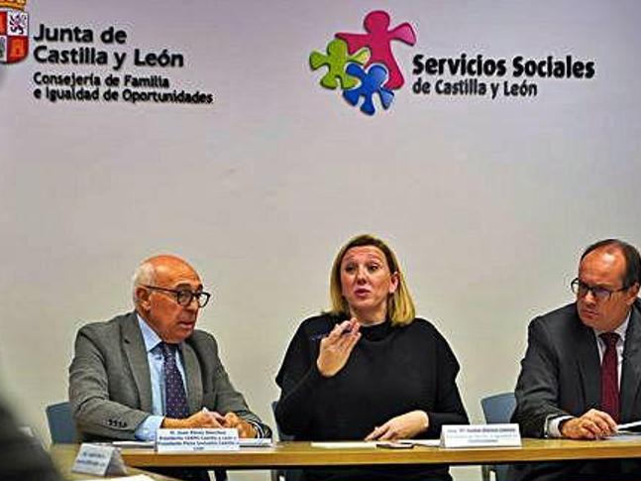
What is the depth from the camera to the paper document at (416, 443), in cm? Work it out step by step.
Opposite edges: (397, 442), (440, 442)
Physical size parallel to the image plane ≈ 14.0 cm
Size in the image = 440 - 397 = 43 px
Focal length ≈ 1360 px
Distance from the camera = focal length · physical size / size in the image = 1360 · 14.0 / 43 = 442.8 cm
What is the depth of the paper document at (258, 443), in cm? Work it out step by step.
Opposite edges: (238, 443), (273, 443)
Physical size parallel to the image plane ≈ 11.0 cm
Size in the image = 273 - 238 = 35 px
Distance from the camera = focal length · physical size / size in the image = 1360 · 11.0 / 35 = 427.4 cm
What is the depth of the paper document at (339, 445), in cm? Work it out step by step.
Opposite edges: (310, 445), (377, 445)
Physical size parallel to the image plane ≈ 21.4 cm
Size in the image = 377 - 310 = 67 px
Distance from the camera = focal length · physical size / size in the image = 1360 · 21.4 / 67 = 434.4 cm
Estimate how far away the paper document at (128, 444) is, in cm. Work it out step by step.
Opposite edges: (109, 443), (154, 444)
Physical size parallel to the image plane ≈ 14.6 cm
Size in the image = √((154 - 109)² + (444 - 443)²) = 45 px
Distance from the camera = focal length · physical size / size in the image = 1360 · 14.6 / 45 = 441.2 cm
